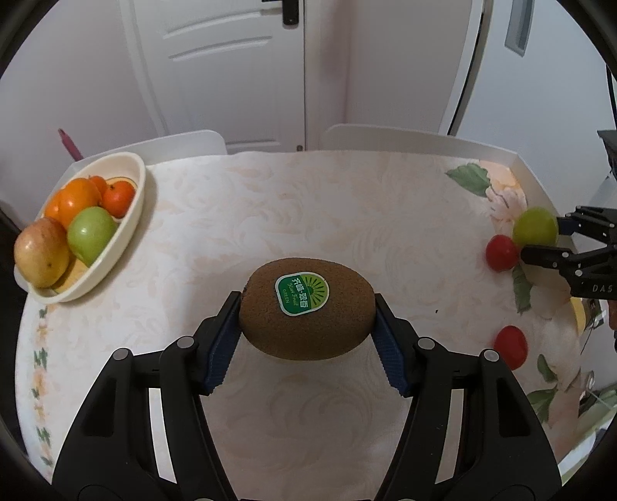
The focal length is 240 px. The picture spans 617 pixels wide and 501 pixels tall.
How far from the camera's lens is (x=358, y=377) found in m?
0.121

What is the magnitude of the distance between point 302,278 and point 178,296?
0.367 feet

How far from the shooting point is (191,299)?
0.148 m

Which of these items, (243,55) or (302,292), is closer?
(302,292)

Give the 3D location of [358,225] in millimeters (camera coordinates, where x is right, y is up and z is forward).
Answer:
(40, 8, 186)

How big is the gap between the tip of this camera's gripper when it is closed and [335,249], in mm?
53

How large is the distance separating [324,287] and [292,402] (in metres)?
0.082

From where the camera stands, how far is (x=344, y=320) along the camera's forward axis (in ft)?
0.279

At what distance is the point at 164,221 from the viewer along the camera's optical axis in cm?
18.8

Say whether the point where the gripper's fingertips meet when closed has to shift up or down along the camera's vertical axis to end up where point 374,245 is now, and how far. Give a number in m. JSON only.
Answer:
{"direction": "up", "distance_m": 0.027}

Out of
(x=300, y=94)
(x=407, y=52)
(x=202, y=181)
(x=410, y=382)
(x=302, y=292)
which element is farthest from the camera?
(x=300, y=94)

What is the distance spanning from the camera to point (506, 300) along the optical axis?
0.143 meters

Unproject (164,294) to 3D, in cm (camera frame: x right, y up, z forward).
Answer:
(-10.6, -4.4, 14.9)

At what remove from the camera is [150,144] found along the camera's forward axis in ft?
0.695

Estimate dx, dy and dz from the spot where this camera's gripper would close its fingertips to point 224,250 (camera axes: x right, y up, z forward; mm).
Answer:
(-62, 24, 41)

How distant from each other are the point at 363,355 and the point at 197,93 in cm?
120.1

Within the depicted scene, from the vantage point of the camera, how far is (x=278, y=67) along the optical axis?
0.830 m

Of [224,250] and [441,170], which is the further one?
[441,170]

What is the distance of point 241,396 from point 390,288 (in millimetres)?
121

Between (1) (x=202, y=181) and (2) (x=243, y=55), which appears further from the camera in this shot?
(2) (x=243, y=55)

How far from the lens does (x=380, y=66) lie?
0.477 meters

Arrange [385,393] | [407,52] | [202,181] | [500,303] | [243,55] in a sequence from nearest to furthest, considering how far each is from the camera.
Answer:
[385,393] → [500,303] → [202,181] → [407,52] → [243,55]

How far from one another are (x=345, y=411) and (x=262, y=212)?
15.9cm

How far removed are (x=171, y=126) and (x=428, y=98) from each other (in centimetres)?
122.1

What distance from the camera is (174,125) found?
1011 millimetres

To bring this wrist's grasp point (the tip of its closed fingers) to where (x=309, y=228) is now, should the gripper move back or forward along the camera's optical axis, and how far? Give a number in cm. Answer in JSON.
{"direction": "forward", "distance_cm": 5.3}

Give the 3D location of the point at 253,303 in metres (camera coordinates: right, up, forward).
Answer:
(-0.021, -0.026, 0.086)
